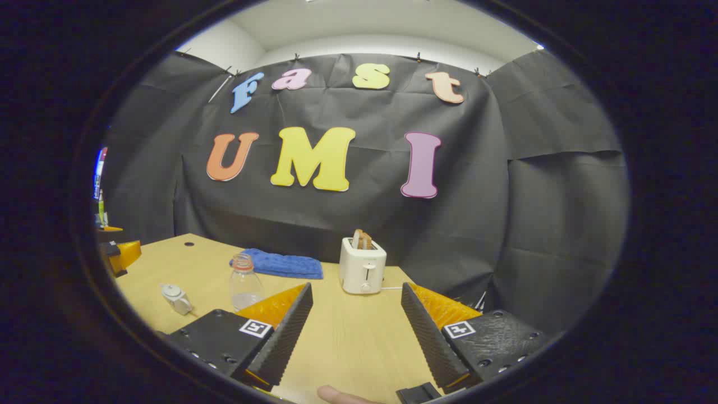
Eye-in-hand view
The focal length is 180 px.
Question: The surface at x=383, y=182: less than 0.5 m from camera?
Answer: Nope

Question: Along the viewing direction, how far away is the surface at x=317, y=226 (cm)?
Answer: About 74.4 cm

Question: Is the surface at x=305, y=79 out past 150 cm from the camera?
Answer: Nope

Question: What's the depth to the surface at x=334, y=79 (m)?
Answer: About 0.780 m

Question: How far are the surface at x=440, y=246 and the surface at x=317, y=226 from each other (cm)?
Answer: About 52.9 cm

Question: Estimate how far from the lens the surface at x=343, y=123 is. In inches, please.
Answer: About 29.7 in

